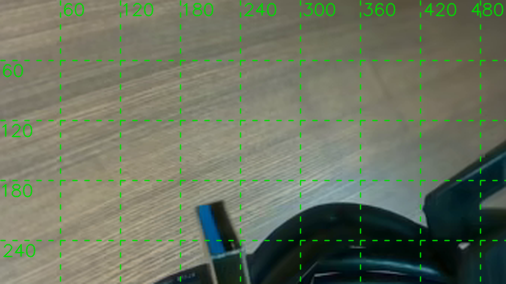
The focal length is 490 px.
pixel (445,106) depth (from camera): 552 millimetres
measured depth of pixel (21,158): 355 millimetres
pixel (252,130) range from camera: 441 millimetres
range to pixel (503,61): 626 millimetres
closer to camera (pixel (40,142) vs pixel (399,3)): pixel (40,142)
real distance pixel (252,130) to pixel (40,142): 178 millimetres
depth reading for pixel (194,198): 392 millimetres
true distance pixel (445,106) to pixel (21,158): 439 millimetres
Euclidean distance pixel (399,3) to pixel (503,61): 161 millimetres
